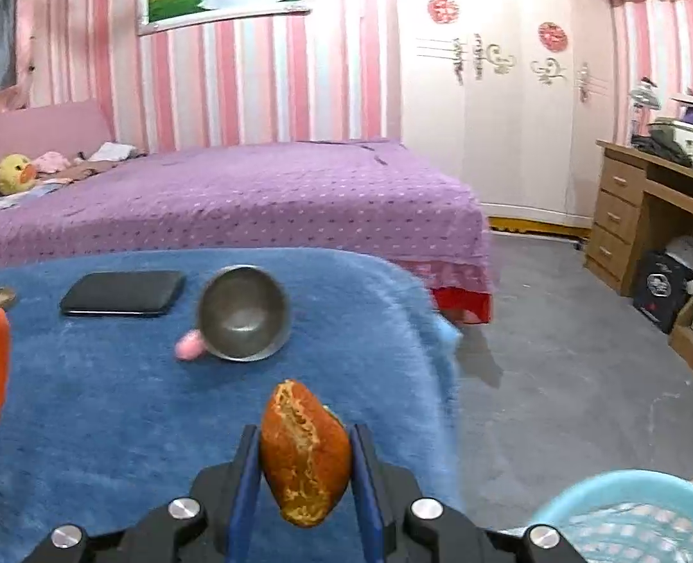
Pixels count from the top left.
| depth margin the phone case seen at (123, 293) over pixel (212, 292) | 8.9 centimetres |
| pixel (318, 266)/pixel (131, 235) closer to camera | pixel (318, 266) |
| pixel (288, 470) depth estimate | 9.5 centimetres |
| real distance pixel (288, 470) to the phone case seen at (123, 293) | 39.2 centimetres |
